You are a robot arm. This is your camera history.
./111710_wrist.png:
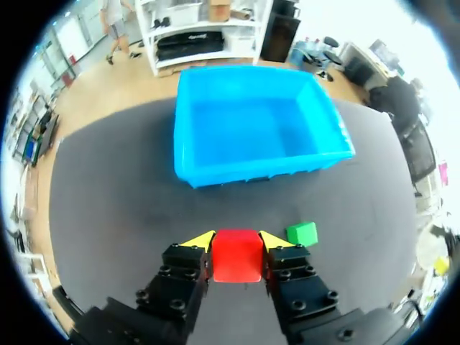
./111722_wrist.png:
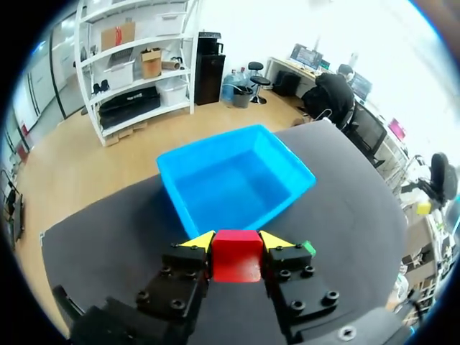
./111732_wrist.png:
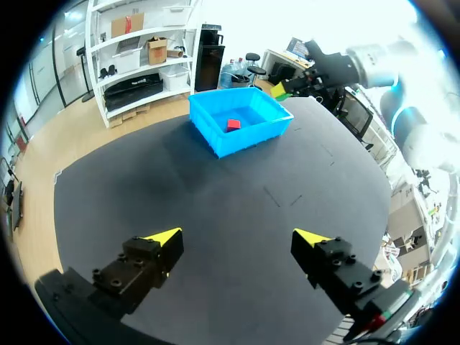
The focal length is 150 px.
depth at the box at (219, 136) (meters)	0.269
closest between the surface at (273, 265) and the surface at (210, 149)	surface at (273, 265)
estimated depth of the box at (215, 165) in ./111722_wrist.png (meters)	0.307
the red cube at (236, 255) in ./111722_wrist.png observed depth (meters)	0.086
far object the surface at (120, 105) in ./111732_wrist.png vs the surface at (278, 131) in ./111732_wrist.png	surface at (120, 105) in ./111732_wrist.png
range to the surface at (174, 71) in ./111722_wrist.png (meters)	1.100
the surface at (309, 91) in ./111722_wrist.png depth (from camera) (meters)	1.462
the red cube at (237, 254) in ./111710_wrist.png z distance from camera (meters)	0.084
